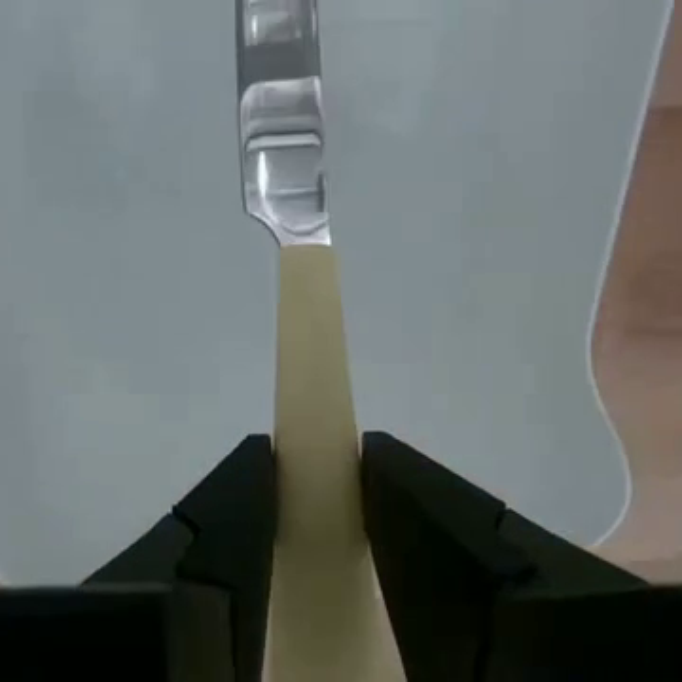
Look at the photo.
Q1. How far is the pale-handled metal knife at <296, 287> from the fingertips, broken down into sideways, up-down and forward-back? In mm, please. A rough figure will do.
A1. Left by 3 mm; up by 30 mm; forward by 3 mm.

